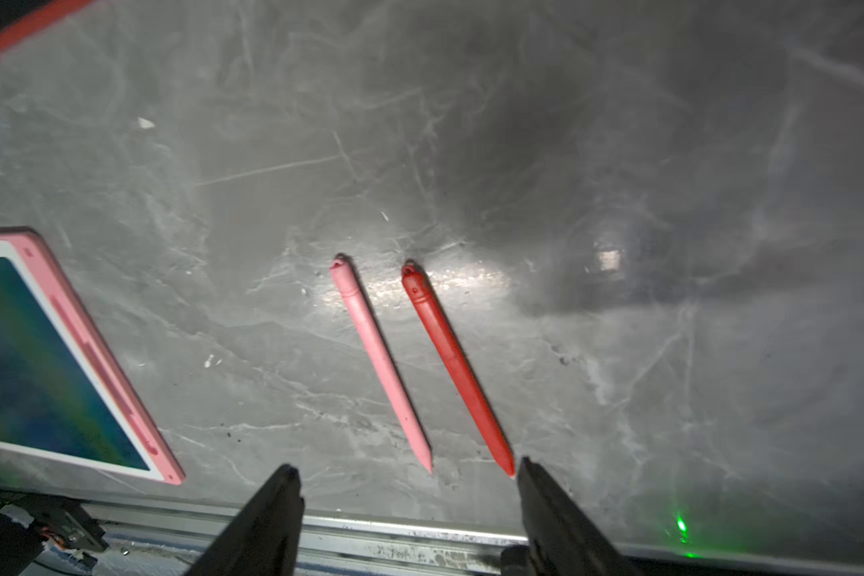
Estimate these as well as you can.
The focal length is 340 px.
**Quick one: fingertip distance to the pink stylus at pixel (380, 358)? Answer in m. No need to be exact.**
0.06 m from the fingertips.

